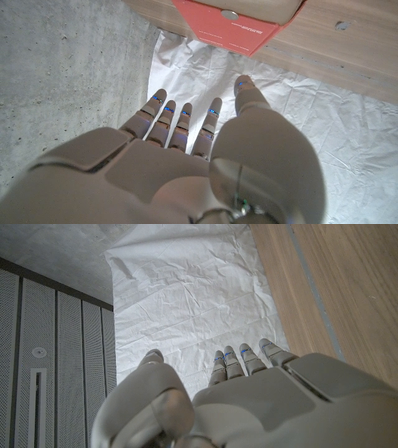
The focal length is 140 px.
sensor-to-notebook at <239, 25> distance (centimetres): 21
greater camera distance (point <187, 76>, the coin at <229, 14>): point <187, 76>
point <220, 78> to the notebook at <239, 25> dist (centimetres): 49
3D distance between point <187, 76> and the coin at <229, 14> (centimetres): 55
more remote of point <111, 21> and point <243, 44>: point <111, 21>
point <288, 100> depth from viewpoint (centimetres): 66
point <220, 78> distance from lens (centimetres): 69
